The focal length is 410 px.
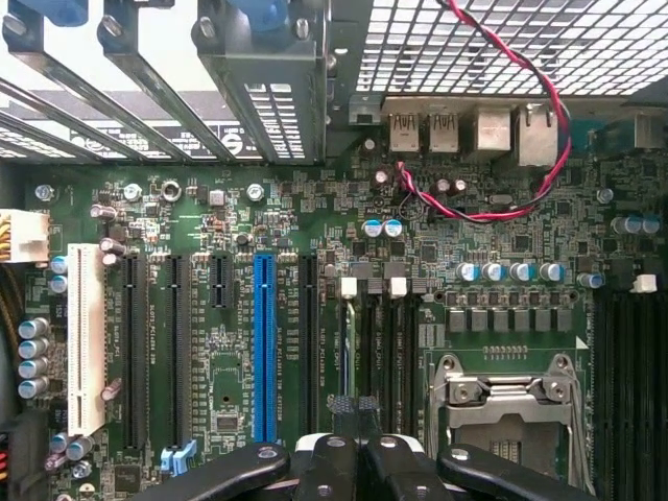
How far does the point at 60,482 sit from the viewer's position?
0.20m

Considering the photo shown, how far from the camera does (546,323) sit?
0.638 feet

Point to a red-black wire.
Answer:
(565, 148)

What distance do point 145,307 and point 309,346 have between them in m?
0.08

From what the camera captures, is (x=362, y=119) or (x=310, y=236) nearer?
(x=362, y=119)

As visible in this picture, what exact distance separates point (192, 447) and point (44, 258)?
0.372 ft

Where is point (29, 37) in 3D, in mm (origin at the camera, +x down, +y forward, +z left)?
(-47, 88, 66)

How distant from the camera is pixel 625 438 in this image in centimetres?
19.9

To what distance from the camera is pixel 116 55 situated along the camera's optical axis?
0.09 meters

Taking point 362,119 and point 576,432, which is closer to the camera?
point 362,119

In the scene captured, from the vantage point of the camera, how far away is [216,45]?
89mm

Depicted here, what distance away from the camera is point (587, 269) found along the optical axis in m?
0.20

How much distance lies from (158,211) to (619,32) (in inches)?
7.44

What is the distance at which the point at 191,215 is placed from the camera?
0.20m

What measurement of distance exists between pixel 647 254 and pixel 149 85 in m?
0.23

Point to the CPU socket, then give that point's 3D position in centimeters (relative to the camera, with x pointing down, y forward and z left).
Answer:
[511, 413], at (7.6, 19.7, -8.6)

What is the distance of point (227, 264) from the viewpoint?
0.19 meters

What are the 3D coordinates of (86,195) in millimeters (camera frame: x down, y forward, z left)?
(-29, 196, 119)
